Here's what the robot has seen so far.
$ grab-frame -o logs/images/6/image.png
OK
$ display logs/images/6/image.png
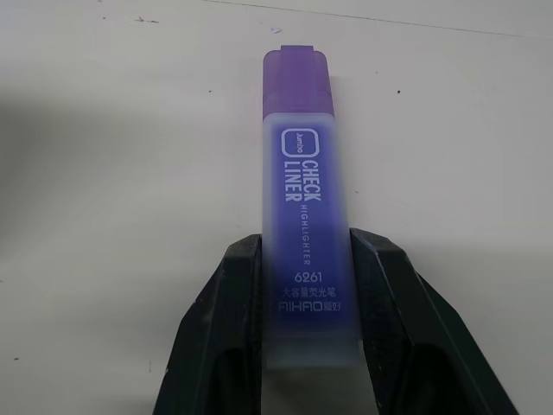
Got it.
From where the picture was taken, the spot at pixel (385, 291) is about 6.7 centimetres away.
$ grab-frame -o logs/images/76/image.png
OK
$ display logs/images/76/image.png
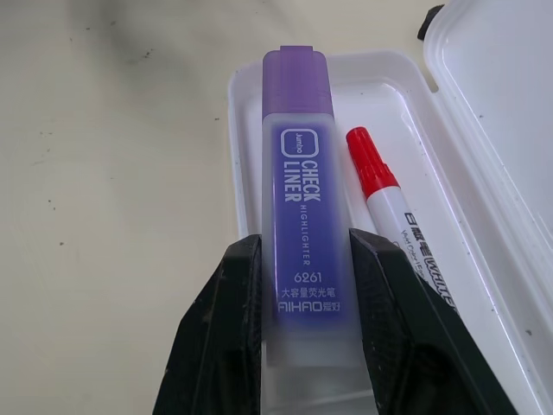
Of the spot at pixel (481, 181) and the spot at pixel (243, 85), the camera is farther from the spot at pixel (243, 85).
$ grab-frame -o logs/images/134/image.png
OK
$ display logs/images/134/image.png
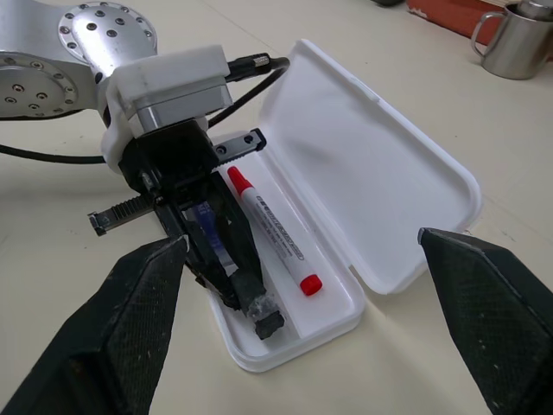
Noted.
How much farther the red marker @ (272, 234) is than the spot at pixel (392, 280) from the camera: 3.4 centimetres.
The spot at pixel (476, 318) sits 7.5 centimetres from the camera.
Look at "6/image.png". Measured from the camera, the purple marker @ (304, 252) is 8.6 centimetres away.
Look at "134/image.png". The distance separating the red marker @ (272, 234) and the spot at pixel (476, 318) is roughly 17.7 centimetres.
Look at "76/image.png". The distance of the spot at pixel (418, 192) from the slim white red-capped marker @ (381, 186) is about 2.0 centimetres.
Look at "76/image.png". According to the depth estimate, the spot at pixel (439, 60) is 15.1 centimetres from the camera.
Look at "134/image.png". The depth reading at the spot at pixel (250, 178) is 28.9 centimetres.
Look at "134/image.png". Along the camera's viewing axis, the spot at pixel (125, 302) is 6.4 centimetres out.
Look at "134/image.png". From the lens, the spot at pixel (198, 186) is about 19.7 centimetres away.
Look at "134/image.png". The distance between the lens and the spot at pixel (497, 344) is 6.8 centimetres.
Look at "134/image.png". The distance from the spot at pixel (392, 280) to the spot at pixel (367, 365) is 5.2 centimetres.
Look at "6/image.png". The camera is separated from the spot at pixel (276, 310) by 8.1 centimetres.
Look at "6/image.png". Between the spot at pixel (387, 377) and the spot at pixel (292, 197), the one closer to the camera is the spot at pixel (387, 377).
